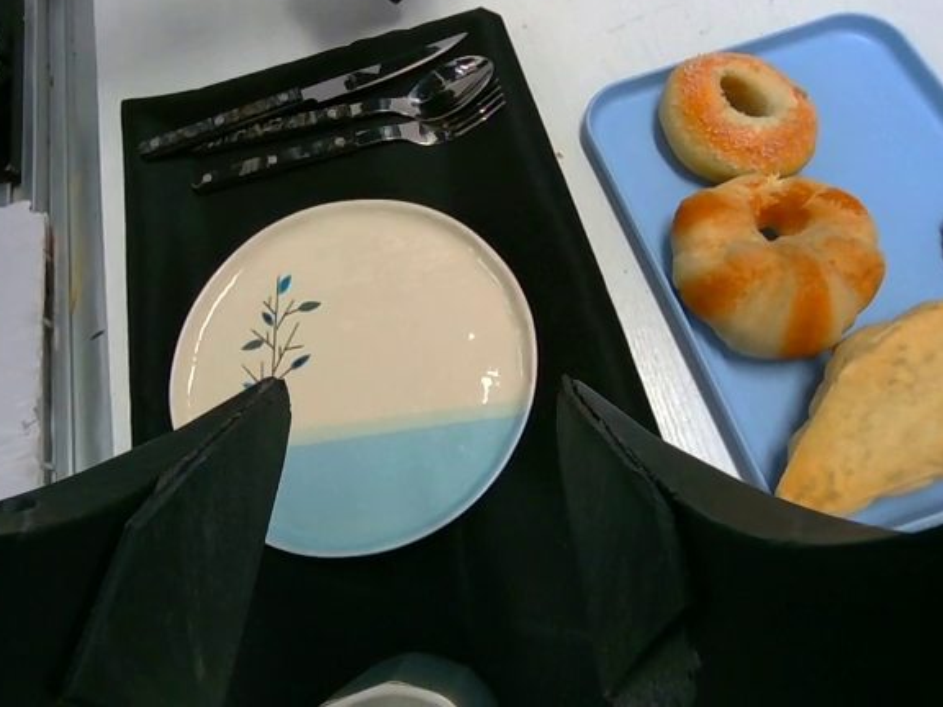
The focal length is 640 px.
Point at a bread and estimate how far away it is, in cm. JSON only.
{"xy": [737, 115], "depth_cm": 37.9}
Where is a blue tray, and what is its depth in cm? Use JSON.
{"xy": [891, 102], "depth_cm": 40.9}
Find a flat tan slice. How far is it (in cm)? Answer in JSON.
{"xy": [891, 405], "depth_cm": 29.8}
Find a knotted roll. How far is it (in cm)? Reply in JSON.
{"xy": [776, 264], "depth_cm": 32.5}
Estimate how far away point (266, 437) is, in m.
0.131
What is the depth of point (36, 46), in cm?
50.2
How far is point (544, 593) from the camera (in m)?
0.310
